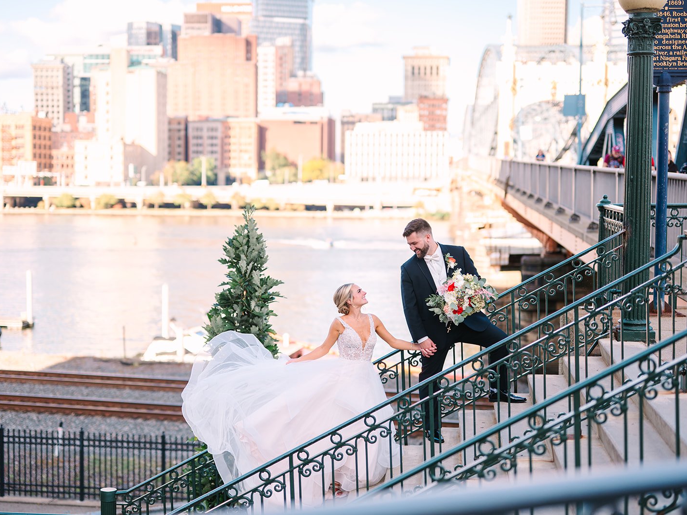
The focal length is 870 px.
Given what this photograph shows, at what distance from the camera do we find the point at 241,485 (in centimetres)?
669

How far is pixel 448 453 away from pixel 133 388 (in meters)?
19.7

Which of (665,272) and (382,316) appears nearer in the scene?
(665,272)

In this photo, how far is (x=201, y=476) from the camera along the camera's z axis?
843 cm

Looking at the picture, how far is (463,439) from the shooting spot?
6815 millimetres

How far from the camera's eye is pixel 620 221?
8214 millimetres

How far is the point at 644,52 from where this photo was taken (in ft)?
24.6

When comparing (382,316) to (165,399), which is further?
(382,316)

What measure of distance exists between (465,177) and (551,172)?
36792 mm

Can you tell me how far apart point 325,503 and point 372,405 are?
88 centimetres

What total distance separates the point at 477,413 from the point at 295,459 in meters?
1.78

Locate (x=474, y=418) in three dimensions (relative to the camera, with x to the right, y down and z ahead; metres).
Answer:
(0.98, 1.20, 6.46)

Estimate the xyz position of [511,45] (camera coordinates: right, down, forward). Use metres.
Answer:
(8.86, -11.21, 46.02)

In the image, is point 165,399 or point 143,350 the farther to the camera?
point 143,350

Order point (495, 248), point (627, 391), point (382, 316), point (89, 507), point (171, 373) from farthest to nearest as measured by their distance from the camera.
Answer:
point (382, 316) > point (495, 248) > point (171, 373) > point (89, 507) > point (627, 391)

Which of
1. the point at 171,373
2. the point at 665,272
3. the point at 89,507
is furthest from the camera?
the point at 171,373

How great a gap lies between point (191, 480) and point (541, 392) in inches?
160

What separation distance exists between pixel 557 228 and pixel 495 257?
60.9 feet

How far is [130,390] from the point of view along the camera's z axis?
2288cm

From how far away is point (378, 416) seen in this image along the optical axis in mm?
6815

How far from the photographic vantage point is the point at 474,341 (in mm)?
7072

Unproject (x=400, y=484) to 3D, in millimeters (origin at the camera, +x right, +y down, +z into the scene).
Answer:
(399, 1579, 6040)

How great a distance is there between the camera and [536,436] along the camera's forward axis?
432cm
